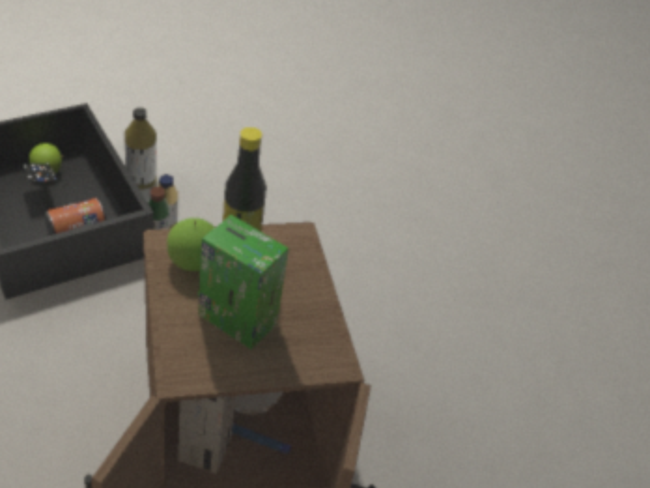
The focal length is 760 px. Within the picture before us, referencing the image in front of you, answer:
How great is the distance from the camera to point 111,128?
181.4cm

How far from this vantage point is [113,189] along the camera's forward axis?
1.63 m

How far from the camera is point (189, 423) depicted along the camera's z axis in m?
1.14

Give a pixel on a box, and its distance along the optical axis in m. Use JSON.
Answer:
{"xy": [241, 281], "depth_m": 0.974}

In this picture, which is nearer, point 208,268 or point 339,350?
point 208,268

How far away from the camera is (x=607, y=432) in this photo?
1.40 meters

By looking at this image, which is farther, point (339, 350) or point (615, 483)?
point (615, 483)

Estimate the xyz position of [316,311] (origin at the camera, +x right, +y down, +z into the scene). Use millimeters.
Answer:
(-13, 97, 1115)

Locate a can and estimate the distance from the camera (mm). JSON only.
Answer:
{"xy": [73, 215], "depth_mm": 1478}

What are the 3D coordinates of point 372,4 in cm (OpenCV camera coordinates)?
(15.5, -77.2, 246.0)

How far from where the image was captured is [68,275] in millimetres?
1442

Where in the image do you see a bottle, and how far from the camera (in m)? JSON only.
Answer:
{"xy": [141, 150], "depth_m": 1.595}

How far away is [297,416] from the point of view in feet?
4.30

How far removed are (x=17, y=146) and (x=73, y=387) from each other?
63.2cm

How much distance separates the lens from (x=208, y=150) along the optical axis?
5.919 feet

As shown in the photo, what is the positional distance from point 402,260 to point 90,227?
64.6cm

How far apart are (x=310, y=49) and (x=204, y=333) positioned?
4.424 ft

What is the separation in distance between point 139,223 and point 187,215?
19.4cm

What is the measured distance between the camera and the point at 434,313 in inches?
60.58
